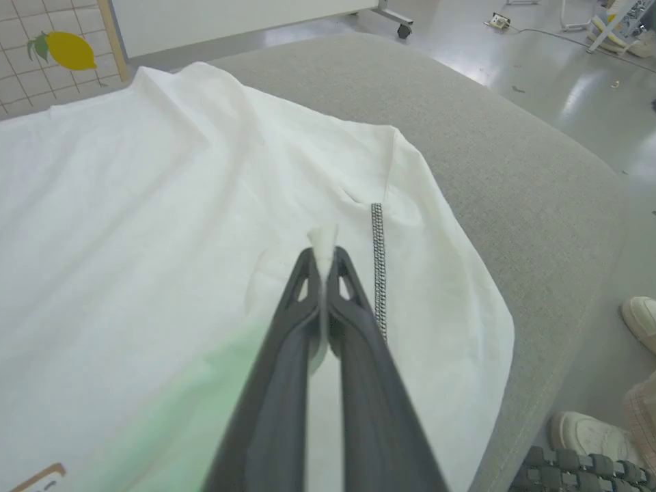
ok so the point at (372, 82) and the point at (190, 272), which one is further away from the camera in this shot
point at (372, 82)
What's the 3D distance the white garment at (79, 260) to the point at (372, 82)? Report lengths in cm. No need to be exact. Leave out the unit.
38
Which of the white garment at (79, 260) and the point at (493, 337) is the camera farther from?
point at (493, 337)
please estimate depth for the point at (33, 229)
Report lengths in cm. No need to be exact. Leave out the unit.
21
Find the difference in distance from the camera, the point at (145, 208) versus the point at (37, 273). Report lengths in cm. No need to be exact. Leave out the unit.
4
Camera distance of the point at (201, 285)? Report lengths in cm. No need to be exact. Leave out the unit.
21
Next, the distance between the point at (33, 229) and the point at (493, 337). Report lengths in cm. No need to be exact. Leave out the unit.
33
